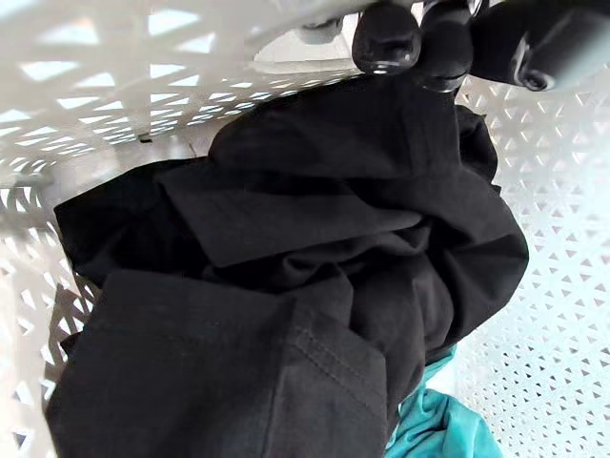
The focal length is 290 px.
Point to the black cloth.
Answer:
(286, 285)

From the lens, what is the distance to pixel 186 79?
5.5 cm

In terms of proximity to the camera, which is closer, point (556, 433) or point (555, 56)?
point (555, 56)

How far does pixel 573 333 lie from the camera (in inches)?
8.04

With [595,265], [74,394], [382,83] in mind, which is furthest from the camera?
[595,265]

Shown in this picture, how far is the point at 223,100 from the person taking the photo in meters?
0.093

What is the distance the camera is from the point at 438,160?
91 mm

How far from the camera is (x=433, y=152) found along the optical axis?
8.9 cm

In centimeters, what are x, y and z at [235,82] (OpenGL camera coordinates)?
(-1.8, 3.6, -6.7)

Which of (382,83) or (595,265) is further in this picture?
(595,265)

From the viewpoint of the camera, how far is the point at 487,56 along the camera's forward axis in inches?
2.38

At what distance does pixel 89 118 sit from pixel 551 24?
90mm

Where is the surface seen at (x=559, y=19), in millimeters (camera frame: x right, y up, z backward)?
(37, 33, -43)

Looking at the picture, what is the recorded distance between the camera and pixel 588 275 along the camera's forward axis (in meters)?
0.179

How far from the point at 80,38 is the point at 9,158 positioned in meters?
0.109

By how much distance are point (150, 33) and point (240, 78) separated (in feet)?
0.119

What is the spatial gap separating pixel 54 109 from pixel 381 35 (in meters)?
0.064

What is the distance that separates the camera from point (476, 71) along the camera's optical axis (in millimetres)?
72
